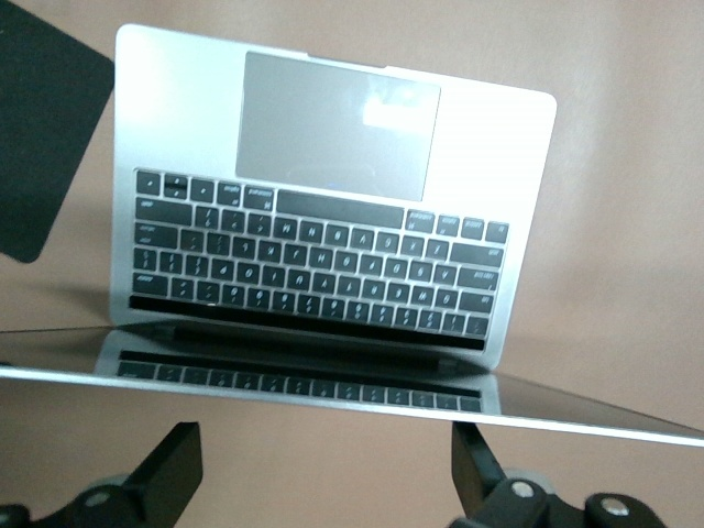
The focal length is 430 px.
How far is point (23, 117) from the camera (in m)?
0.292
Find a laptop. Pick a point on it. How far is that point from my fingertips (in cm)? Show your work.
Where the fingertips would meet: at (328, 429), depth ~ 16.4 cm
Laptop: at (333, 208), depth ~ 30.9 cm
Ahead = object depth - fingertip depth = 30.9 - 16.4 = 14.5 cm
Right of the fingertips ~ -0.5 cm
Down from the fingertips ~ -10.6 cm
Total distance = sqrt(ahead**2 + right**2 + down**2) = sqrt(14.5**2 + (-0.5)**2 + (-10.6)**2) = 18.0 cm
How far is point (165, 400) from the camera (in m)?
0.340
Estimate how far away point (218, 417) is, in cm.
34.4
